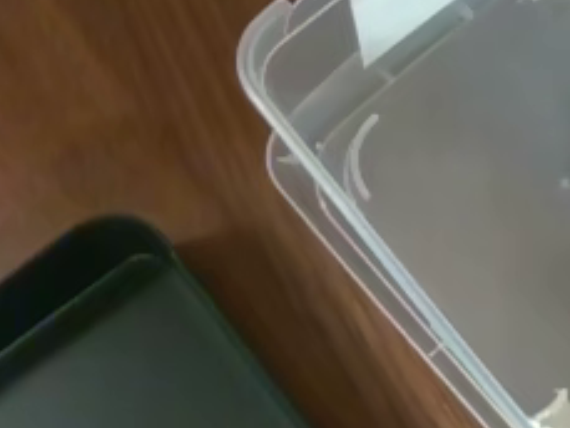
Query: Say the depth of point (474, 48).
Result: 14.3 in
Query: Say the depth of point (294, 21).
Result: 11.5 in
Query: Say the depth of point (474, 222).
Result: 13.7 in
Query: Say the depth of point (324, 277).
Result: 14.0 in
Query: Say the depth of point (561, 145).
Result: 13.7 in
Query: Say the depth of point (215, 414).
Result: 13.7 in
